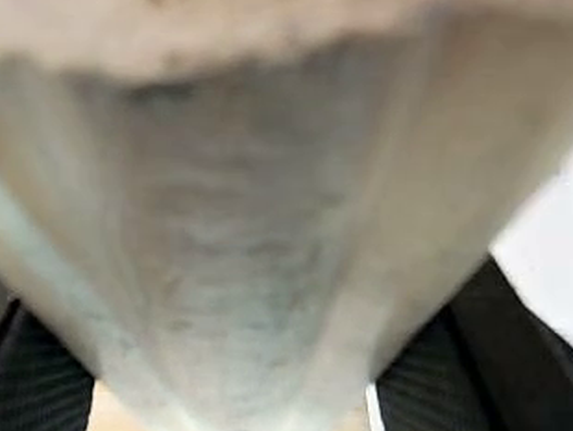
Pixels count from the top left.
- Estimate the distance between the camera and the point at (x=459, y=319).
Options: 12.2 centimeters | 6.4 centimeters
- 6.4 centimeters
- Who's closer to the camera, the point at (x=119, y=154) or the point at (x=196, y=374)?
Options: the point at (x=196, y=374) | the point at (x=119, y=154)
- the point at (x=119, y=154)
- Less than 10 centimeters between the lens and the point at (x=237, y=324)?
Options: No | Yes
- Yes
